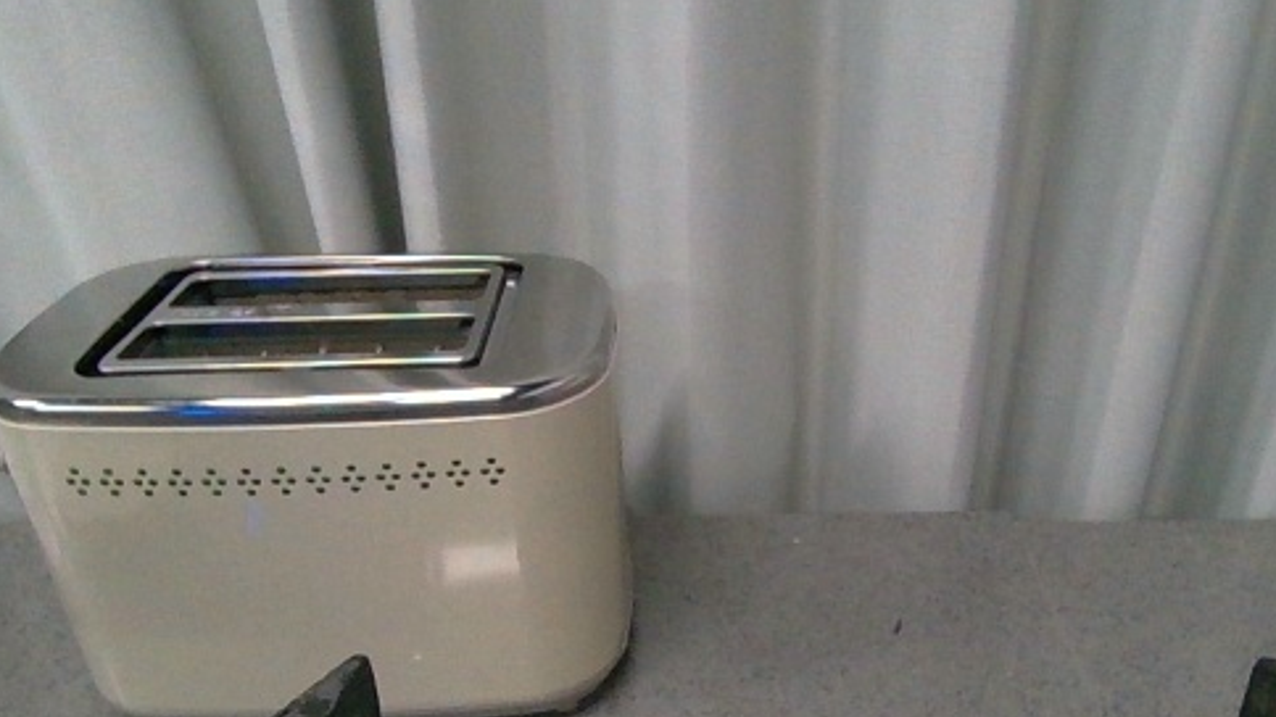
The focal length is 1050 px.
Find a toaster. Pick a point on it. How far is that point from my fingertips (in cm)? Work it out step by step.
Where the fingertips would meet: pixel (785, 686), depth ≈ 10.0 cm
Toaster: pixel (288, 465), depth ≈ 40.0 cm
Ahead = object depth − fingertip depth = 40.0 − 10.0 = 30.0 cm
Right of the fingertips ≈ -16.6 cm
Down from the fingertips ≈ -1.7 cm
Distance = √(ahead² + right² + down²) = √(30.0² + (-16.6)² + (-1.7)²) = 34.3 cm
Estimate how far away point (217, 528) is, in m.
0.414
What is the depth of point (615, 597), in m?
0.485
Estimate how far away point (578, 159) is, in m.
0.585
